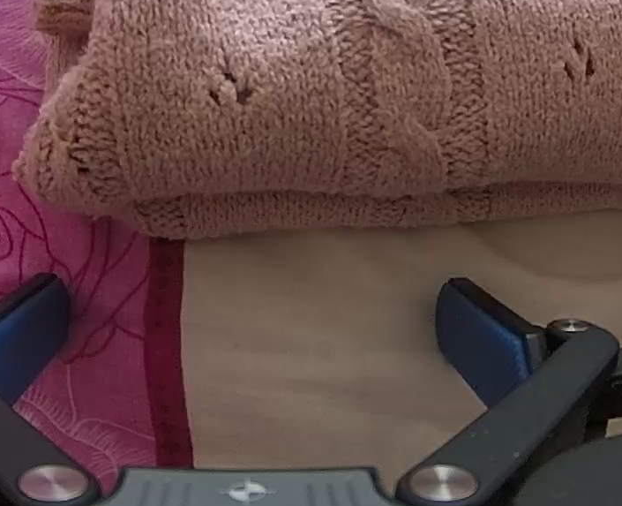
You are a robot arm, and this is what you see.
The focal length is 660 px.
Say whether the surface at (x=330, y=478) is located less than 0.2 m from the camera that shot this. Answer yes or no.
Yes.

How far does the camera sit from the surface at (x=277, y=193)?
0.142 m.

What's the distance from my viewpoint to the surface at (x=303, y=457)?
0.138 m.

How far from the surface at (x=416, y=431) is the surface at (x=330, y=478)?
0.080 m.

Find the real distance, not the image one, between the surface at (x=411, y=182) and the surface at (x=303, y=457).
0.062 m.

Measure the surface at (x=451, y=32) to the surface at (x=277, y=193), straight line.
0.050 m.

